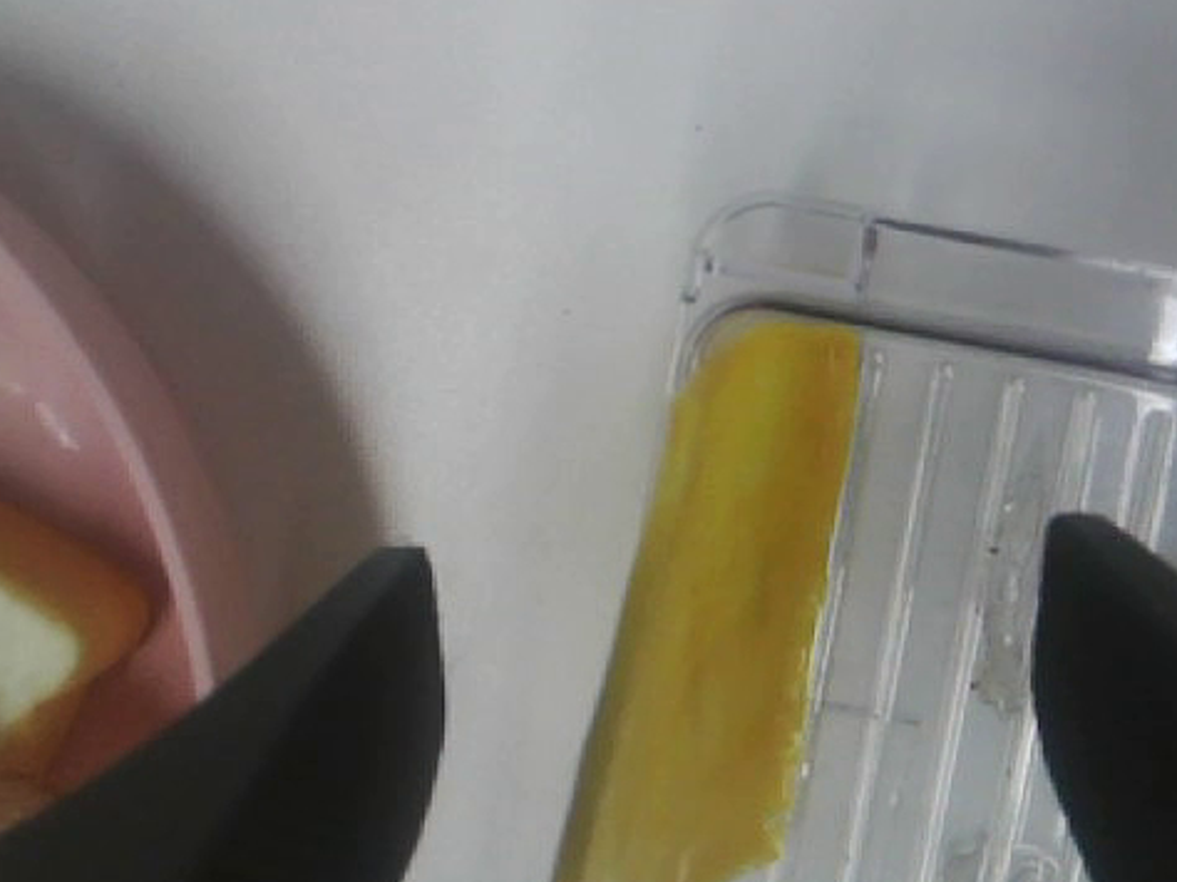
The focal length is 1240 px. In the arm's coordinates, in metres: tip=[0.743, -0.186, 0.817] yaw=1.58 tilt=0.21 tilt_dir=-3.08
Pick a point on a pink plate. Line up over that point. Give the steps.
Pink plate: pixel (45, 406)
Spot straight below the gripper: (709, 441)
Error right in the image: about -0.102 m
Error up in the image: about 0.003 m
Image right, in the arm's axes = (cos(yaw), sin(yaw)) = (cos(1.58), sin(1.58)) = (-0.009, 1.000)
Image up, in the arm's axes = (-sin(yaw), cos(yaw)) = (-1.000, -0.009)
Move = error right * image right + error up * image up = -0.102 * (-0.009, 1.000) + 0.003 * (-1.000, -0.009) = (-0.002, -0.102) m
Target = tip + move = (0.743, -0.186) + (-0.002, -0.102) = (0.741, -0.288) m
Distance to move = sqrt((-0.002)^2 + (-0.102)^2) = 0.102 m
Already lined up (within 0.02 m)? 0.102 >= 0.02, so no
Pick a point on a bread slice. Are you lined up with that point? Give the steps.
Bread slice: pixel (28, 614)
Spot straight below the gripper: (709, 441)
Error right in the image: about -0.094 m
Error up in the image: about -0.021 m
Image right, in the arm's axes = (cos(yaw), sin(yaw)) = (cos(1.58), sin(1.58)) = (-0.009, 1.000)
Image up, in the arm's axes = (-sin(yaw), cos(yaw)) = (-1.000, -0.009)
Move = error right * image right + error up * image up = -0.094 * (-0.009, 1.000) + (-0.021) * (-1.000, -0.009) = (0.022, -0.094) m
Target = tip + move = (0.743, -0.186) + (0.022, -0.094) = (0.765, -0.280) m
Distance to move = sqrt(0.022^2 + (-0.094)^2) = 0.097 m
Lined up (within 0.02 m)? 0.097 >= 0.02, so no
